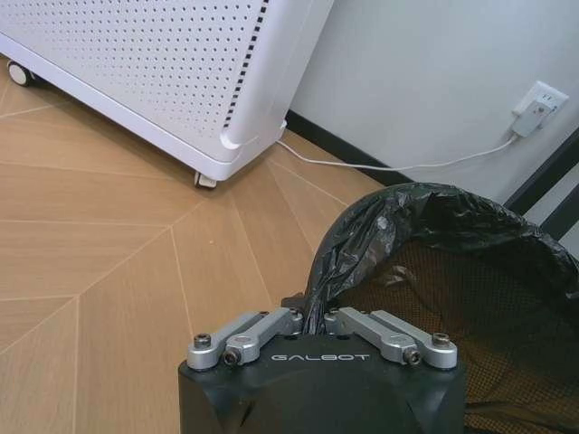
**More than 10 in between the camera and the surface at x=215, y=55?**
Yes.

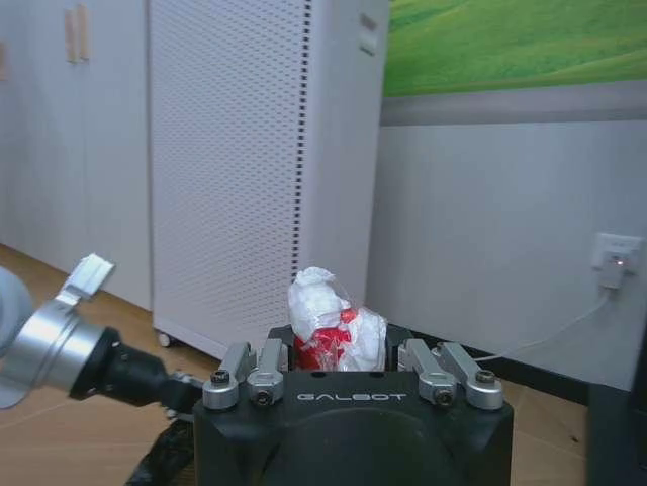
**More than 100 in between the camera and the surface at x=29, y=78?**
No.

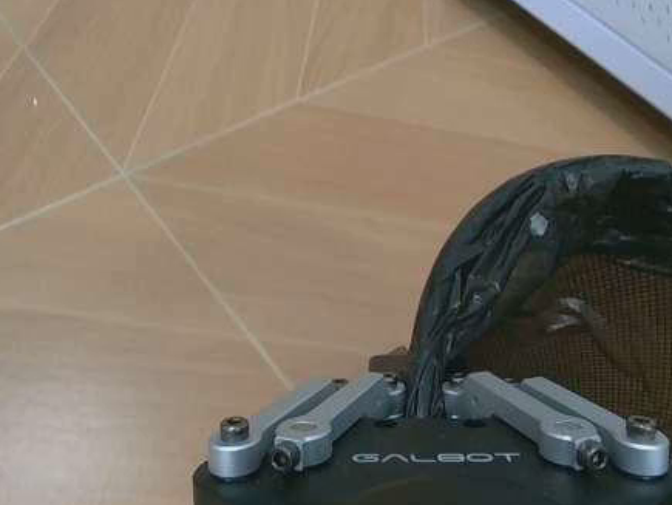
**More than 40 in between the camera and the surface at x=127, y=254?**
No.

